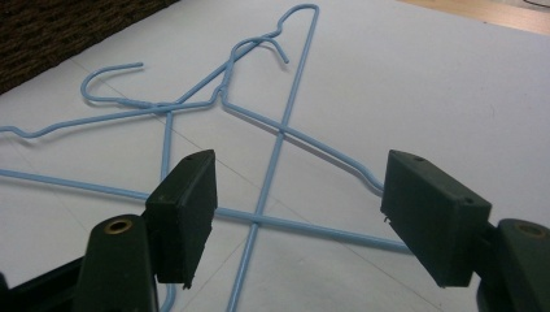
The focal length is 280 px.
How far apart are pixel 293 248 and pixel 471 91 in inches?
7.93

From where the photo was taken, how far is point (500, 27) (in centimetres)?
28.9

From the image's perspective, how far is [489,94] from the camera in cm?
23.2

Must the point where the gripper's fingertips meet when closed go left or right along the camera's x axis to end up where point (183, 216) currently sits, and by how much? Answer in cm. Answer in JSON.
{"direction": "left", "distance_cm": 3.1}

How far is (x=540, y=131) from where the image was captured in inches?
8.07

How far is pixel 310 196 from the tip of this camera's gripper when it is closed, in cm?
7.9

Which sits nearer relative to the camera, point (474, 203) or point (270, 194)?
point (474, 203)

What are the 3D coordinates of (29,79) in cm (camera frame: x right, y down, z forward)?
(-25.1, -7.7, 28.6)

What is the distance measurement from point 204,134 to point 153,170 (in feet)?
0.15

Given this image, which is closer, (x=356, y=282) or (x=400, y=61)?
(x=356, y=282)

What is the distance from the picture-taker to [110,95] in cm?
26.5

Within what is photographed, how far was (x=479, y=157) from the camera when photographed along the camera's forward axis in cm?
19.5

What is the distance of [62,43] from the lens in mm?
295

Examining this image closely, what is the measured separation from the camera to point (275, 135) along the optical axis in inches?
8.71

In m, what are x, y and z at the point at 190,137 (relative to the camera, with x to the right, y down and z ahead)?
(-0.068, -0.015, 0.226)

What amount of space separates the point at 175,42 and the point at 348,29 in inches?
7.52

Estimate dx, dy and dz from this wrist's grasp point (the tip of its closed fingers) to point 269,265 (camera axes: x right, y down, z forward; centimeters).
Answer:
(-1.2, 5.7, 5.0)

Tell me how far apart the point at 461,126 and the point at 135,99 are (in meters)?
0.28

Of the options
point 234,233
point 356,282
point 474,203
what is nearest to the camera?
point 474,203

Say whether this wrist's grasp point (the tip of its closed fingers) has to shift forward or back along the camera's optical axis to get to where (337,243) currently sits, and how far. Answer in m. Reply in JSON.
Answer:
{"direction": "forward", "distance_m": 0.054}

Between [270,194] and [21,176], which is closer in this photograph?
[270,194]

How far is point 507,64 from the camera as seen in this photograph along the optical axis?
0.830ft

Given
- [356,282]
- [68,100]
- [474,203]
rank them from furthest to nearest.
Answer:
[68,100]
[356,282]
[474,203]

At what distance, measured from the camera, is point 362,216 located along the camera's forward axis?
17.6 centimetres

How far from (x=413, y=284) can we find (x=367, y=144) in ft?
0.32

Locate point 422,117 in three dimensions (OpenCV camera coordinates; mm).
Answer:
(117, -30, 222)

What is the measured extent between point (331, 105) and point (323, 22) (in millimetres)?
135
